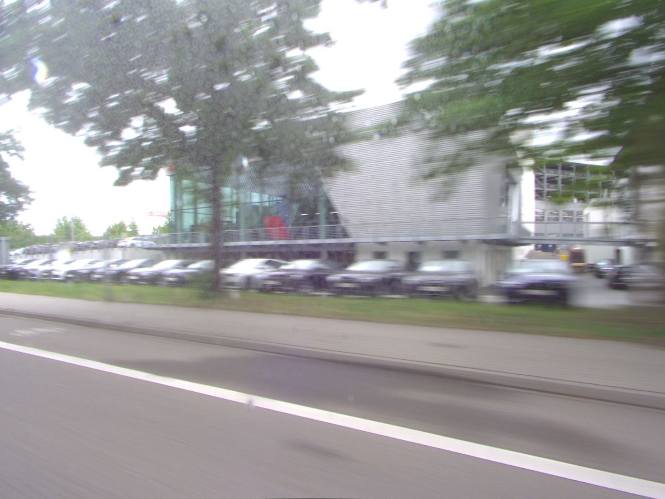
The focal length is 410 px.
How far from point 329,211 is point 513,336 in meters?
47.7

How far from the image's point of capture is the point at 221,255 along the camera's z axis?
12151 mm

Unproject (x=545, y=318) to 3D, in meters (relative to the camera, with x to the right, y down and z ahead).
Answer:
(4.03, 1.26, 7.94)

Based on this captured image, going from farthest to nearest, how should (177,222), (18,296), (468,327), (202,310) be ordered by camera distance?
1. (177,222)
2. (18,296)
3. (202,310)
4. (468,327)

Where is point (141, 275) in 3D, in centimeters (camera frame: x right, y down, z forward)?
(-839, 109, 1753)

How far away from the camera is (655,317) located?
7.64 meters

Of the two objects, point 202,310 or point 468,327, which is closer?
point 468,327

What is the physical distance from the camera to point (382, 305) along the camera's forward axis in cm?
1009

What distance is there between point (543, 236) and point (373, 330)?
2379 centimetres

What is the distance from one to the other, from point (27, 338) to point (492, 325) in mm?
8823

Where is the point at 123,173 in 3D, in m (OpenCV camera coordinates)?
(-6.33, -2.22, 12.04)

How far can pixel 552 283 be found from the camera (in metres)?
10.4

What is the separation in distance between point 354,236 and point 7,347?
977 inches

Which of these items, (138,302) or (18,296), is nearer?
(138,302)

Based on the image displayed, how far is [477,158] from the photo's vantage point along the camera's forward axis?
9.98 metres

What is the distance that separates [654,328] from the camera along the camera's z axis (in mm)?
7159

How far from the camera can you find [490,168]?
2858cm

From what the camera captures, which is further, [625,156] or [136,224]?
[136,224]

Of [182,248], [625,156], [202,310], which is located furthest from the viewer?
[182,248]

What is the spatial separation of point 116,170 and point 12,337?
21.1 feet

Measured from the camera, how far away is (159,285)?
15224 mm

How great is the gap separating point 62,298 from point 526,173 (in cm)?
1446

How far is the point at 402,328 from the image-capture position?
7.72 metres
